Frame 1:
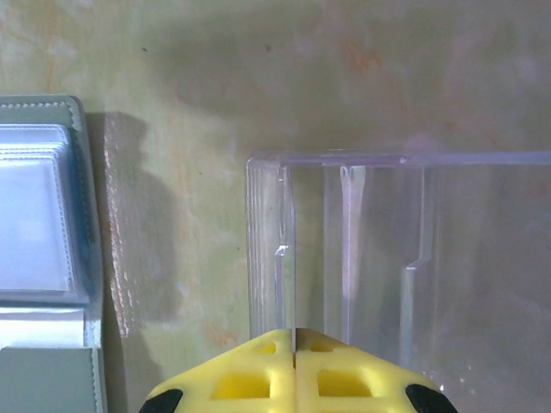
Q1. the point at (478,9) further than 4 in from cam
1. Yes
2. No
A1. 1.

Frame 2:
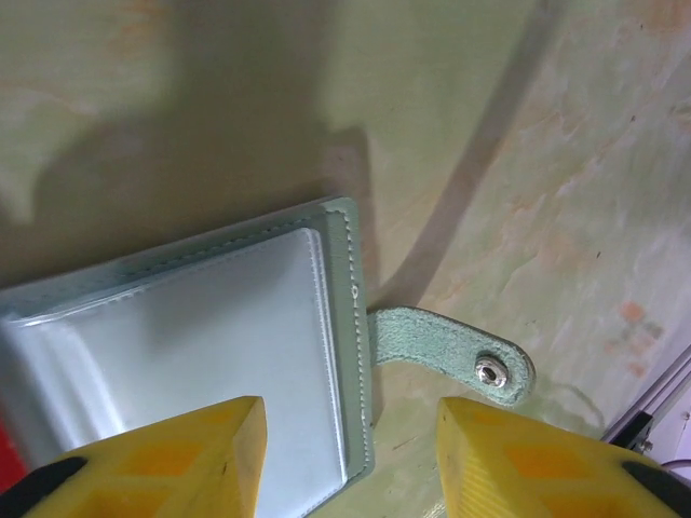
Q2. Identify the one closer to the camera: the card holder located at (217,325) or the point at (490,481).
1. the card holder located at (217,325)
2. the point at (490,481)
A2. 2.

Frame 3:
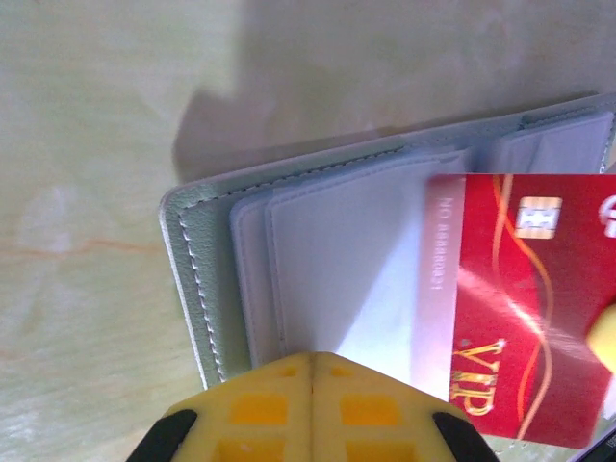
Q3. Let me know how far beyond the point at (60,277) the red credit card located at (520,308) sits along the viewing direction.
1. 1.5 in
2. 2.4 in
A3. 1.

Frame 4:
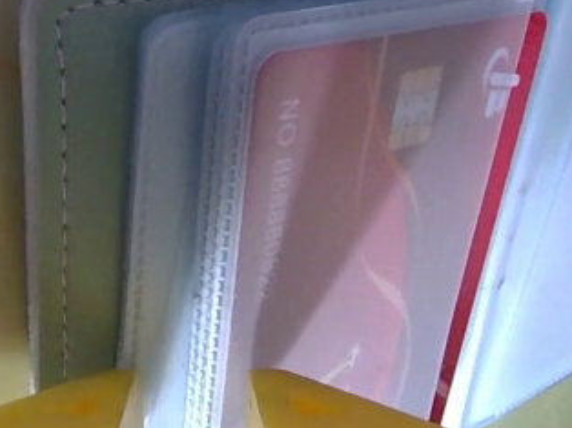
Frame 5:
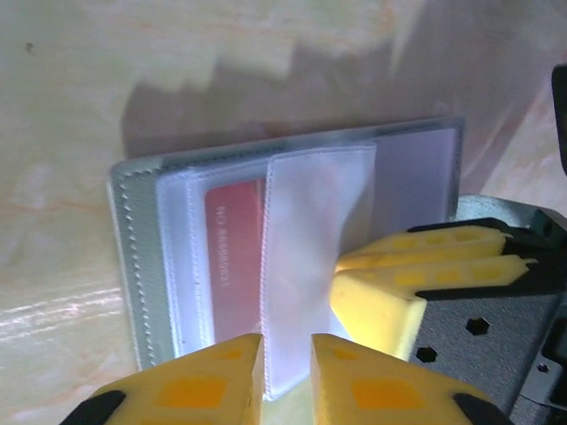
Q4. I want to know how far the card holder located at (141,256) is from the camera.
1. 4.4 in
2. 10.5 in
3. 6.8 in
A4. 1.

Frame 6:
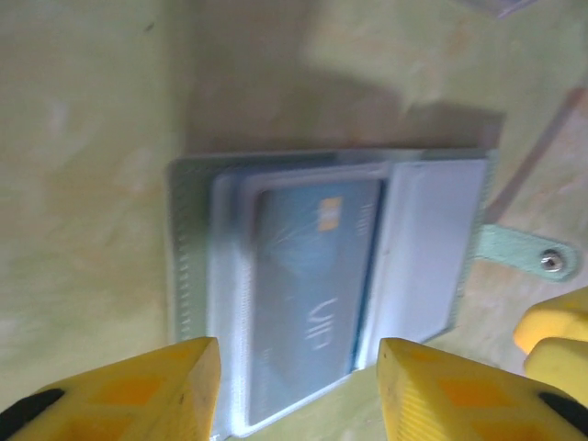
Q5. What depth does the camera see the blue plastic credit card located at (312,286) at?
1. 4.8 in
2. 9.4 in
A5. 1.

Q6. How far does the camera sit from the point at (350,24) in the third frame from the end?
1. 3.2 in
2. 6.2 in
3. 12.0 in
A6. 1.

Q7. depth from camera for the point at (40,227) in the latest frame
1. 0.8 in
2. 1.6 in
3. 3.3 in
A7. 3.

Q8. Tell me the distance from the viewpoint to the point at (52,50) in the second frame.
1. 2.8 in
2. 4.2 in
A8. 1.

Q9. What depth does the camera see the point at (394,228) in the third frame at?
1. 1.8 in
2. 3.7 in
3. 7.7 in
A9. 2.

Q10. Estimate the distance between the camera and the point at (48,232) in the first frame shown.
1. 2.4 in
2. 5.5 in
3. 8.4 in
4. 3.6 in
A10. 2.

